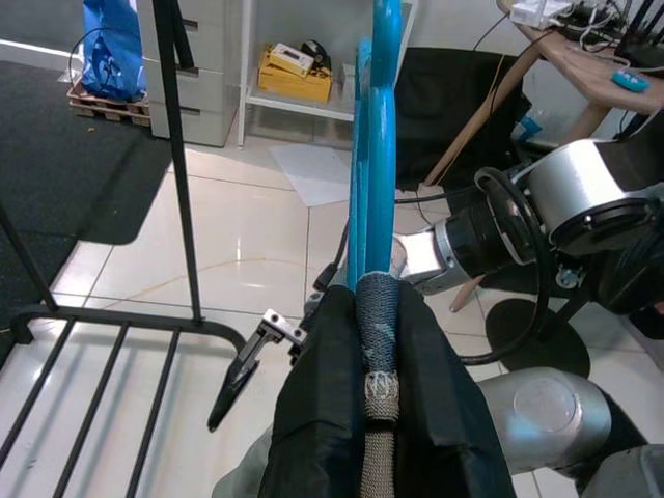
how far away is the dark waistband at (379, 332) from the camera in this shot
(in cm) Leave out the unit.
8.0
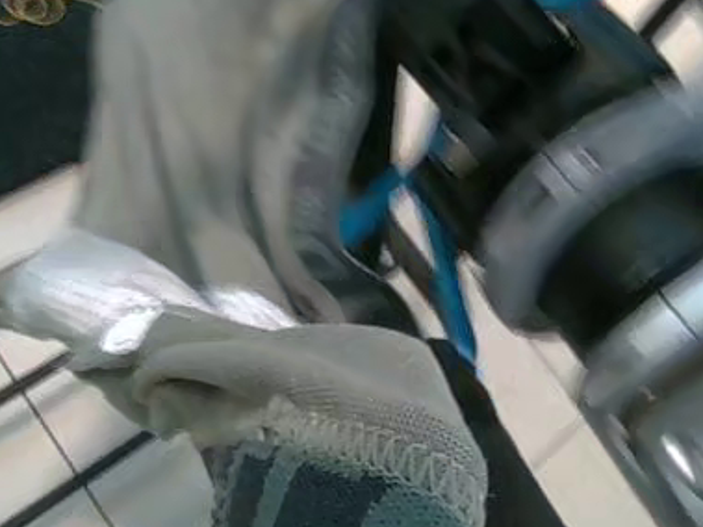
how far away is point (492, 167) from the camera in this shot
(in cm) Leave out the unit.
15.8
